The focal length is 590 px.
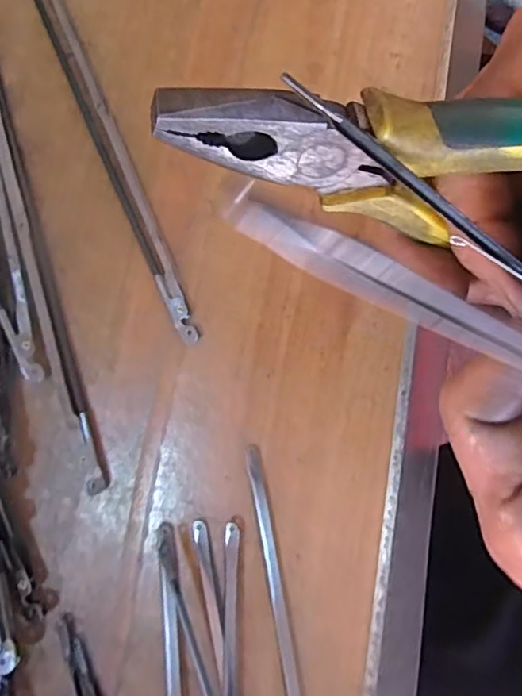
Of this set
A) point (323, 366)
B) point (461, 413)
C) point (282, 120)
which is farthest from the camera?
point (323, 366)

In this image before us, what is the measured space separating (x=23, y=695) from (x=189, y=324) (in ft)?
0.428

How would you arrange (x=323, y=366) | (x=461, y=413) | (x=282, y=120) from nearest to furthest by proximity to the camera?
(x=282, y=120)
(x=461, y=413)
(x=323, y=366)

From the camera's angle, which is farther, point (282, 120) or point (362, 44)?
point (362, 44)

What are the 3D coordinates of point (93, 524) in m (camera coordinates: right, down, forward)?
(-0.057, 0.058, 0.222)

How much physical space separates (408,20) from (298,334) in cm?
13.8

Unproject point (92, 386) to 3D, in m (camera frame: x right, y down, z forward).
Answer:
(-0.061, 0.012, 0.225)

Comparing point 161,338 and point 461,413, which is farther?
point 161,338

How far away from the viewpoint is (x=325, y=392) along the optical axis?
0.220 m

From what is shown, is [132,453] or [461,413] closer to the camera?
[461,413]

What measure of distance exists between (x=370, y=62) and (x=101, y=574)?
0.704 ft

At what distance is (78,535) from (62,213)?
0.377 feet

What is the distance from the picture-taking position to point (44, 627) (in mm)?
223

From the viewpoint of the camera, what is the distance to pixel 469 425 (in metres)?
0.161

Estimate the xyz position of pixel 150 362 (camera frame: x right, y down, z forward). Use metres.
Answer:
(-0.040, 0.003, 0.226)

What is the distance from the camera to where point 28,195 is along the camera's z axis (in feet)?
0.743

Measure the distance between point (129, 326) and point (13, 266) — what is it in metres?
0.047

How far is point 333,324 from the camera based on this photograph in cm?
22.2

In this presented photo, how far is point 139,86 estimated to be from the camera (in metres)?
0.225

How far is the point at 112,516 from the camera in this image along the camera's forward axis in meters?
0.222

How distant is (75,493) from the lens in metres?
0.222

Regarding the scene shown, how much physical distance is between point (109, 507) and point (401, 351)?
4.59 inches

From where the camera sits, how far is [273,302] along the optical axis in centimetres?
22.3
